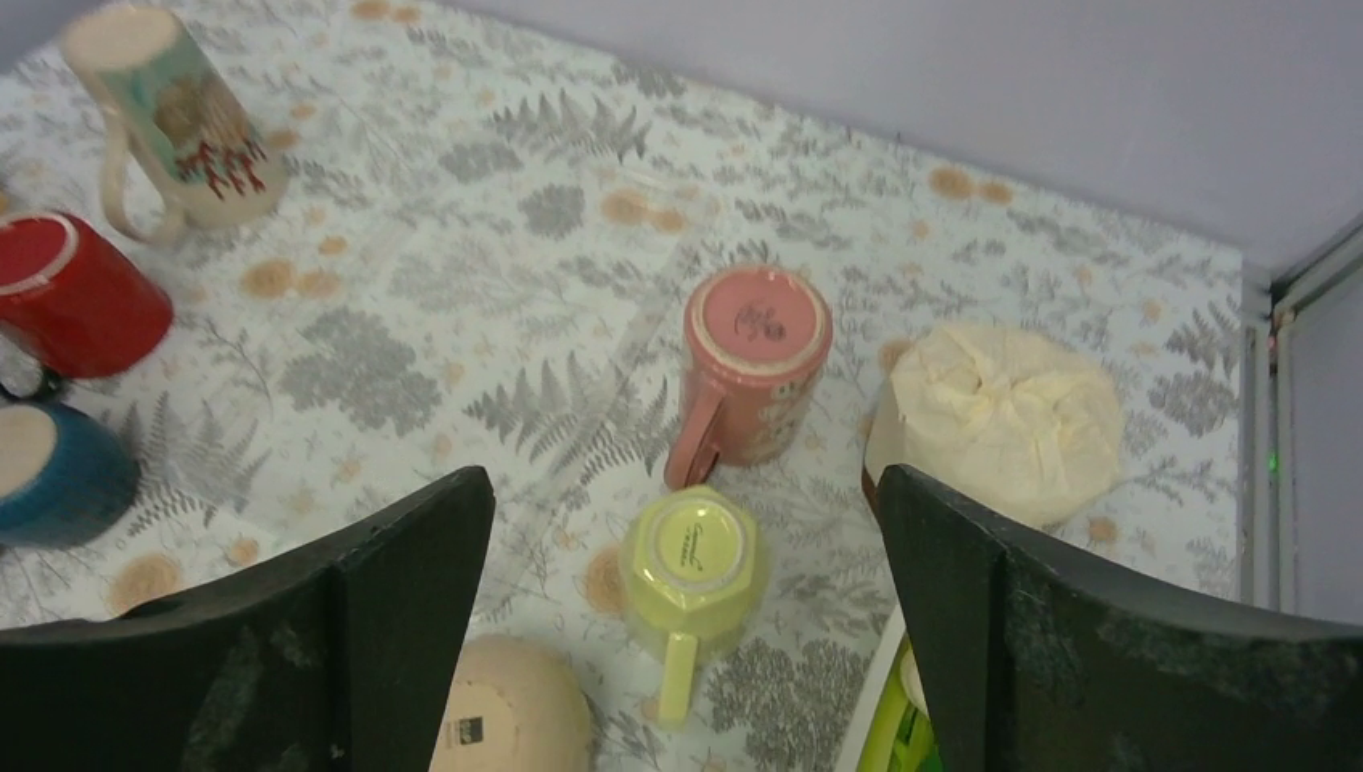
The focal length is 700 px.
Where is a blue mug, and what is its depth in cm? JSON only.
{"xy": [68, 467], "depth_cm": 40.1}
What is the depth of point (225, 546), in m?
0.437
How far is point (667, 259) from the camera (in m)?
0.564
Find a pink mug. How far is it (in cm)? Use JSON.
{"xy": [759, 325], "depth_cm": 39.8}
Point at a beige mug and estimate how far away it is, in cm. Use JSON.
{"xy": [177, 121], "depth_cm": 48.5}
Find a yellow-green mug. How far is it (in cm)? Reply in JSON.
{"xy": [693, 554], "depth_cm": 33.5}
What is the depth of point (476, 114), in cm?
64.0
